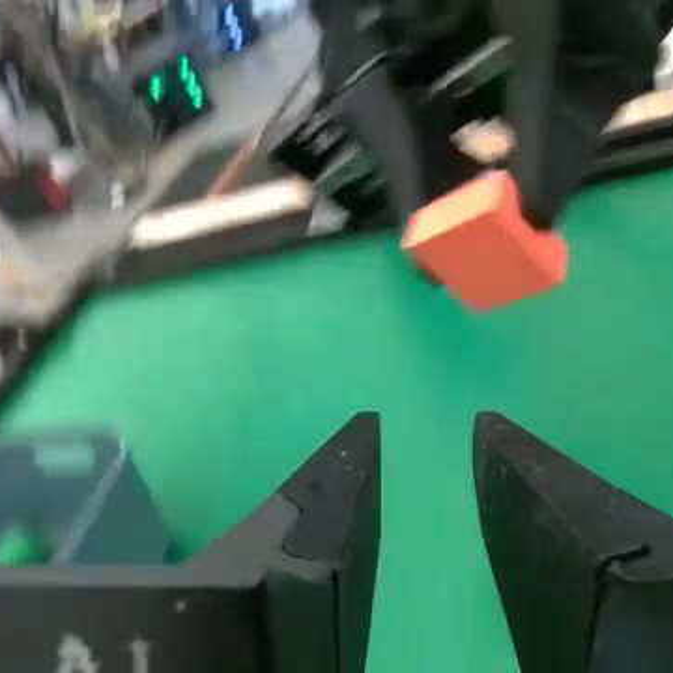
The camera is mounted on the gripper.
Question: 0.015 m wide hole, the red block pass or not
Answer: nope

